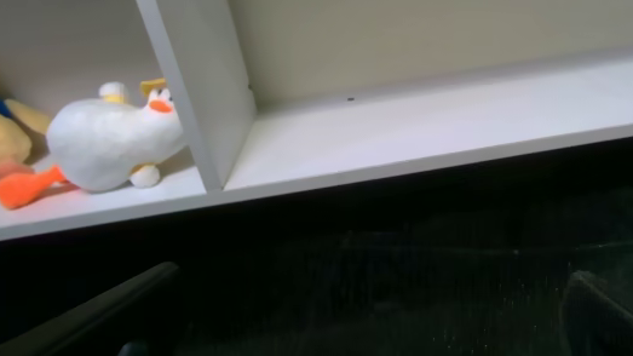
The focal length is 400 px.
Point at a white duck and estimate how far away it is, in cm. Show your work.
Position in the image: (111, 141)
Opposite edges: (78, 101), (92, 191)
Span in the image = √((92 − 78)² + (191 − 101)²) = 91 px
Actual span ≈ 7.1 cm
Depth = focal length × actual span / span in the image = 400 × 7.1 / 91 = 31.2 cm
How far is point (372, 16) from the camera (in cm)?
42.2
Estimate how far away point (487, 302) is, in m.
0.279
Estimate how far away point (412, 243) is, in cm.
33.8
